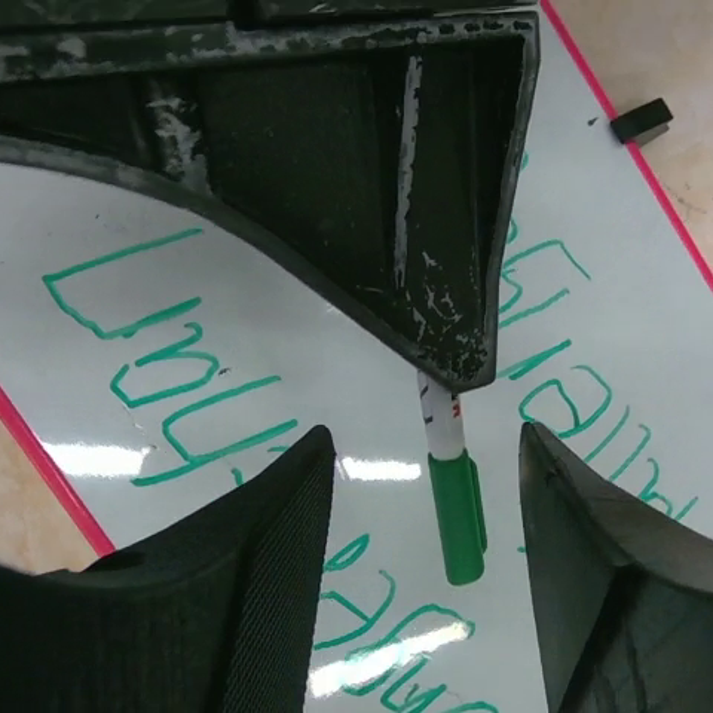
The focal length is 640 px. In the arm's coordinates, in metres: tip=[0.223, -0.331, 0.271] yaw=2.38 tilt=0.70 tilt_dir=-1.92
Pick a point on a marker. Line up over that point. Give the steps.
Marker: at (453, 468)
Where the gripper would land: (442, 422)
Offset right in the picture ≈ 0.002 m
Offset up in the picture ≈ -0.013 m
Picture right, in the arm's axes = (cos(yaw), sin(yaw)) = (cos(2.38), sin(2.38)) = (-0.724, 0.690)
Picture up, in the arm's axes = (-sin(yaw), cos(yaw)) = (-0.690, -0.724)
Move = offset right · picture right + offset up · picture up = 0.002 · (-0.724, 0.690) + (-0.013) · (-0.690, -0.724) = (0.008, 0.011) m
New position = tip + move = (0.223, -0.331) + (0.008, 0.011) = (0.231, -0.320) m
Length of the move = √(0.008² + 0.011²) = 0.014 m
Lined up before the move (within 0.02 m)? 0.014 < 0.02, so yes
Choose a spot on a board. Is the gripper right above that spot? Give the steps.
Board: at (159, 357)
Where the gripper would land: (442, 422)
Offset right in the picture ≈ -0.123 m
Offset up in the picture ≈ -0.003 m
Picture right, in the arm's axes = (cos(yaw), sin(yaw)) = (cos(2.38), sin(2.38)) = (-0.724, 0.690)
Picture up, in the arm's axes = (-sin(yaw), cos(yaw)) = (-0.690, -0.724)
Move = offset right · picture right + offset up · picture up = -0.123 · (-0.724, 0.690) + (-0.003) · (-0.690, -0.724) = (0.091, -0.083) m
New position = tip + move = (0.223, -0.331) + (0.091, -0.083) = (0.314, -0.414) m
Length of the move = √(0.091² + (-0.083)²) = 0.123 m
Lined up (within 0.02 m)? 0.123 ≥ 0.02, so no
